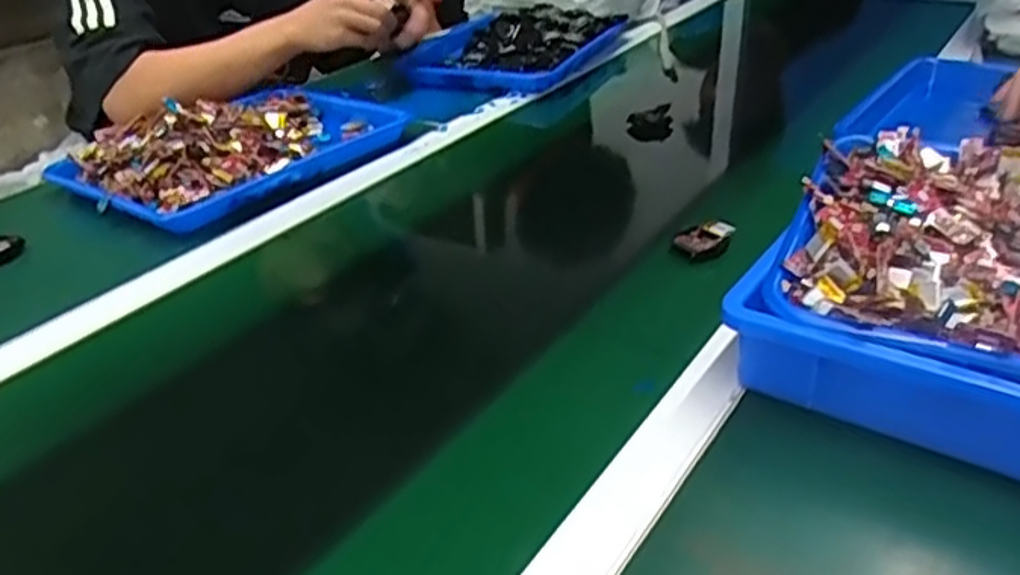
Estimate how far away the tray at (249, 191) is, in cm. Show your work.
Endpoints: (44, 178), (409, 116)
Real size ~ 40.3 cm
Apparent size = sqrt((409 - 44)**2 + (178 - 116)**2) = 370 px
Focal length ~ 850 px
Distance from the camera = focal length * real size / apparent size = 850 * 40.3 / 370 = 92.6 cm
